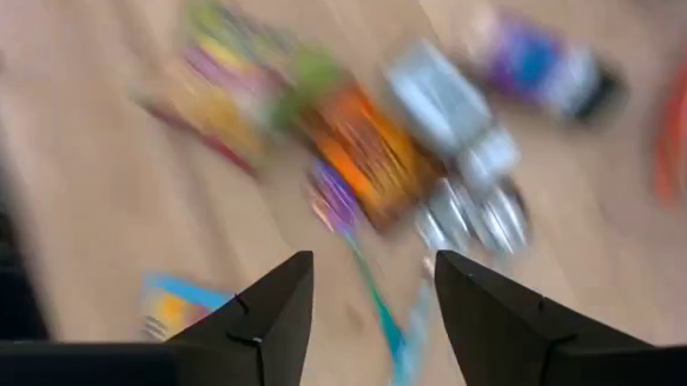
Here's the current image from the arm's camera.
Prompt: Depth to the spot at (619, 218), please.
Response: 29.1 cm.

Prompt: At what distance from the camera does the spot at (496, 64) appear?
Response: 27.5 cm.

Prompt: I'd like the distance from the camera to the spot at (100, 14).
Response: 37.3 cm.

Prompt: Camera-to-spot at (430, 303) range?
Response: 30.1 cm.

